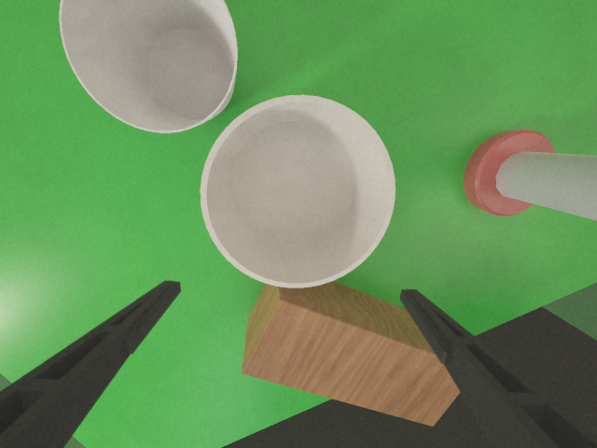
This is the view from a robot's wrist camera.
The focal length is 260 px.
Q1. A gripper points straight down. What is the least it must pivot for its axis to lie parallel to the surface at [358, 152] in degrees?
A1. 9

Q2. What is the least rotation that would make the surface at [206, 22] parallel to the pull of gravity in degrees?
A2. 9

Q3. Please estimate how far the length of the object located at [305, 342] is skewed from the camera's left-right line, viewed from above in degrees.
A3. 26

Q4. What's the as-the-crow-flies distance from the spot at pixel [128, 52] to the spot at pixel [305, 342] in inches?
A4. 11

